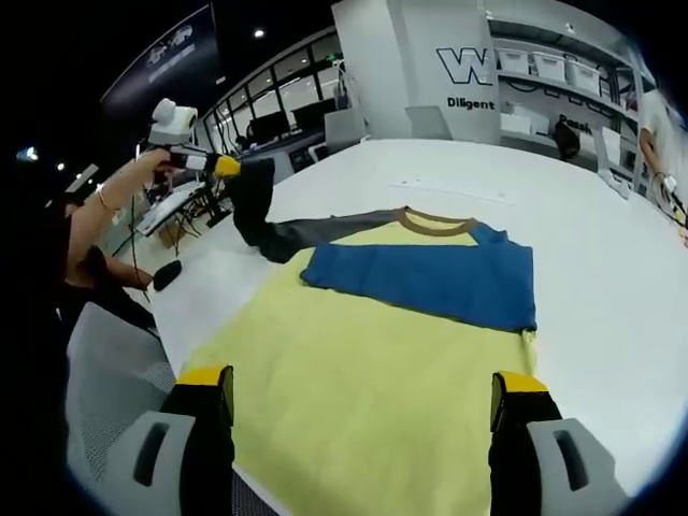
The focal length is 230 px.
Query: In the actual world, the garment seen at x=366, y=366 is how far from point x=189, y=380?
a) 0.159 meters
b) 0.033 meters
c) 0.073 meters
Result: a
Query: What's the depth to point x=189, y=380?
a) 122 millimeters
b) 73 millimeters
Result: b
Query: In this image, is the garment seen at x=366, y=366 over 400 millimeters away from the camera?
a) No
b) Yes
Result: a
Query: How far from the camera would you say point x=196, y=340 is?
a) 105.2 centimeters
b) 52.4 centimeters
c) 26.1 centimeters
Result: c
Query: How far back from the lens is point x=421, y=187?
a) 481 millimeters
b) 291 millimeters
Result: a
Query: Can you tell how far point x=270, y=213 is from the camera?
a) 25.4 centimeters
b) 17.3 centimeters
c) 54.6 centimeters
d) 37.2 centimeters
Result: c
